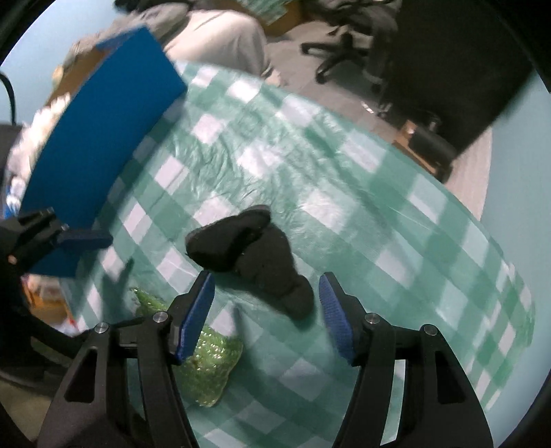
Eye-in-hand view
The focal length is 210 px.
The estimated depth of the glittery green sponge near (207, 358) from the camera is 14 cm.
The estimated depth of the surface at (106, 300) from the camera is 18 cm.
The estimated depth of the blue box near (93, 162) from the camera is 17 cm.
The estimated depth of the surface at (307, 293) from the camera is 13 cm.
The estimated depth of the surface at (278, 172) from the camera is 17 cm.
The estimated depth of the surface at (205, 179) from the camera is 18 cm.
